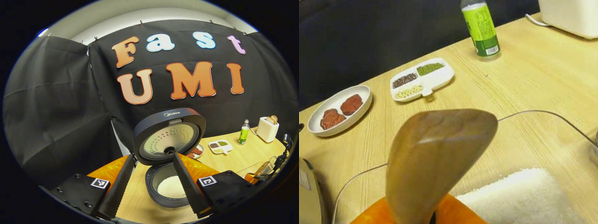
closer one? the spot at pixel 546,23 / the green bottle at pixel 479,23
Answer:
green bottle at pixel 479,23
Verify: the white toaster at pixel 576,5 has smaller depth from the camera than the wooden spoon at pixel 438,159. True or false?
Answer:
False.
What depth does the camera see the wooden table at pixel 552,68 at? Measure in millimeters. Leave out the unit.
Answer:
386
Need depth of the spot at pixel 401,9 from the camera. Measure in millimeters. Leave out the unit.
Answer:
589
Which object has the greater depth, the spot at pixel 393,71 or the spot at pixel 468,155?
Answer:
spot at pixel 393,71
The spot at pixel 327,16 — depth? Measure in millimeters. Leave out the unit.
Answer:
530
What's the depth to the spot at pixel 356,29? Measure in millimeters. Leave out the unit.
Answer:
589
